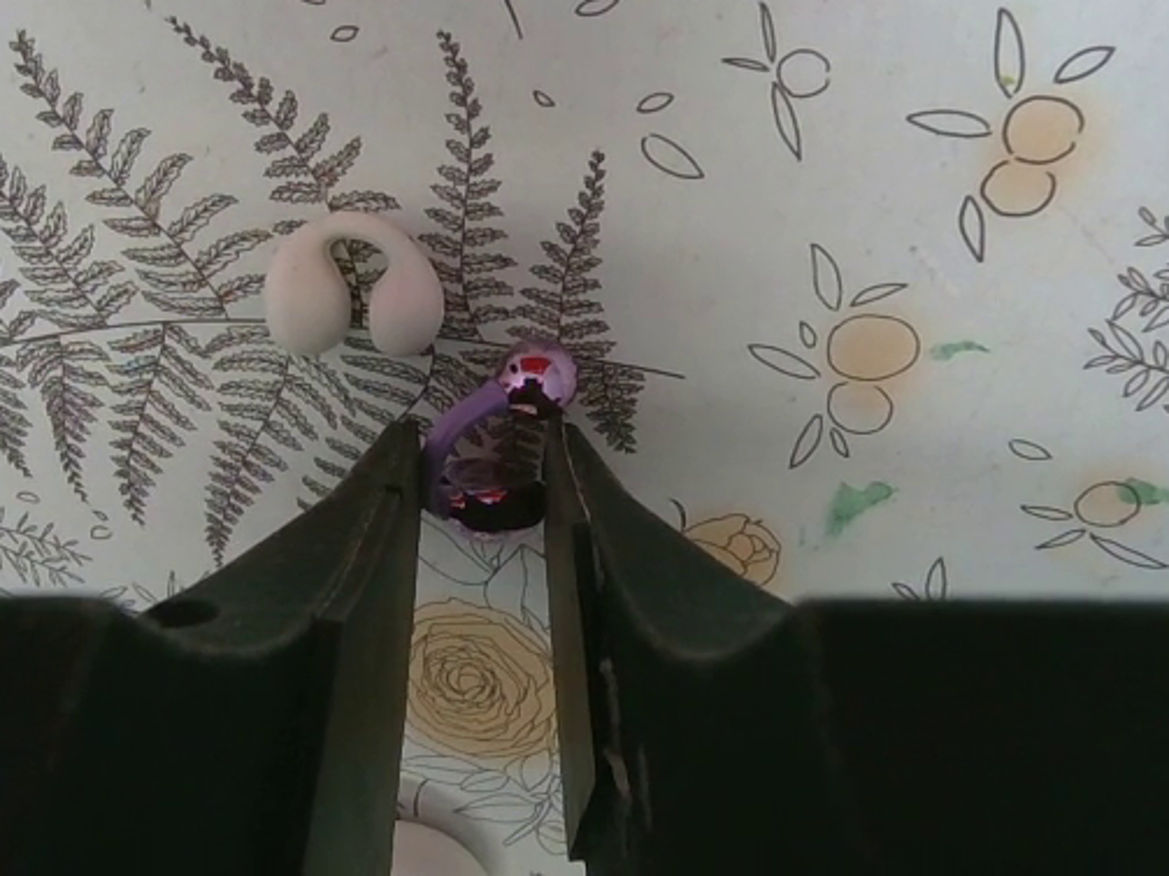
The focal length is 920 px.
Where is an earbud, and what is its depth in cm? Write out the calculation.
Location: (310, 305)
Opposite edges: (266, 281), (440, 286)
Size in pixels = sqrt((440 - 266)^2 + (286 - 281)^2) = 174 px
True size ≈ 2.7 cm
Depth = focal length * true size / size in pixels = 920 * 2.7 / 174 = 14.3 cm
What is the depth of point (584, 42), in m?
0.128
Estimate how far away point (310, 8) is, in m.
0.135
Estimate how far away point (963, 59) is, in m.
0.118
